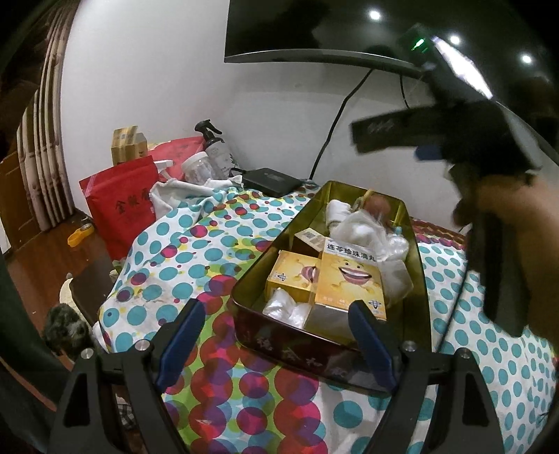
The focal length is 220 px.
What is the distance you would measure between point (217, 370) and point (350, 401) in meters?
0.11

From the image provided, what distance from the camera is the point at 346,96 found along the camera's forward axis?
1.202ft

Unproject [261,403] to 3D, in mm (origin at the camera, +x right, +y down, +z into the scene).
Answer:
(-11, 119, 125)

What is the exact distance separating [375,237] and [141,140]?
0.49 meters

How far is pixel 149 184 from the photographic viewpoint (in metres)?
0.35

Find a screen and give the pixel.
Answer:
[314, 28]

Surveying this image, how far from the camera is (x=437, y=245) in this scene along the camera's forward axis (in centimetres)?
32.7

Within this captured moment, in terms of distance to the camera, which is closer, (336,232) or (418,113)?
(418,113)

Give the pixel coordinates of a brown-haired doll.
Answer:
(379, 204)

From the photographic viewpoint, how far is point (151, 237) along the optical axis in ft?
1.01

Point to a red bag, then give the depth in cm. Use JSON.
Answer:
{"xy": [118, 206], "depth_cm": 29.6}

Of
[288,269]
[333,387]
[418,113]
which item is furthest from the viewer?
[288,269]

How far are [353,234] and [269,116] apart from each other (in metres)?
0.40

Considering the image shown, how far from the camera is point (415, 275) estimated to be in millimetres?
191

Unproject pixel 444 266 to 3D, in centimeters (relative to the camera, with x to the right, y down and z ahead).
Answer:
(28.2, 4.2, 27.6)

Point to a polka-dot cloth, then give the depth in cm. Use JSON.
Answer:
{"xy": [181, 251], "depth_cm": 26.8}

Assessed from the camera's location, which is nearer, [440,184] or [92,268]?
[440,184]

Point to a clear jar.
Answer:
(198,168)

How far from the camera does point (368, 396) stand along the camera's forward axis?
0.13 metres

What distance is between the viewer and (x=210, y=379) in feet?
0.45

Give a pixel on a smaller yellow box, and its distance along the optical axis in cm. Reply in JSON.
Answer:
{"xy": [293, 275], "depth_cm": 19.2}

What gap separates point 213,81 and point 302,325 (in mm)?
617

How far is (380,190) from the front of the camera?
1.443 feet
